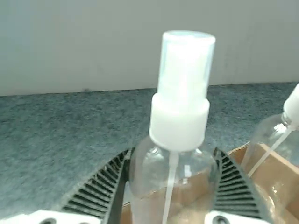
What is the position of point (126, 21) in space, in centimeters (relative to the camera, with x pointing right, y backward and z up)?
(-3.7, -27.6, 11.9)

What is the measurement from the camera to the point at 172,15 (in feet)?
0.914

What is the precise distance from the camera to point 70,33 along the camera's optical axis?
27.7cm

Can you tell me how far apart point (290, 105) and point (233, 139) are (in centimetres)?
14.3

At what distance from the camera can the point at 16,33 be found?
0.880ft

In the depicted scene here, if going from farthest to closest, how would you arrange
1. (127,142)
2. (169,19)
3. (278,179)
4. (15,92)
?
1. (15,92)
2. (169,19)
3. (127,142)
4. (278,179)

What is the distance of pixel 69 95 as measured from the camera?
0.318 metres

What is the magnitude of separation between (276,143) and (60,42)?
277mm

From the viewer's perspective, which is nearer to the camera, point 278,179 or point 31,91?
point 278,179

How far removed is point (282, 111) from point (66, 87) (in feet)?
1.057

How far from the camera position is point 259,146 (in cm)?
14.7

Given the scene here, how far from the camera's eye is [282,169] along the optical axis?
0.147 metres

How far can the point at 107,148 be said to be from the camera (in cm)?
23.9

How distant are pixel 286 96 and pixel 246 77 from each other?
0.220ft

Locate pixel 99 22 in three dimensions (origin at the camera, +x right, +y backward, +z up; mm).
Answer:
(-72, -273, 116)

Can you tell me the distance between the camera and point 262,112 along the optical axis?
0.299 m

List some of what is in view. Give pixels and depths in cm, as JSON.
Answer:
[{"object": "capped bottle", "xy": [174, 177], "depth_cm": 8.5}]

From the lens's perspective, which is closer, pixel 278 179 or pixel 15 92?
pixel 278 179
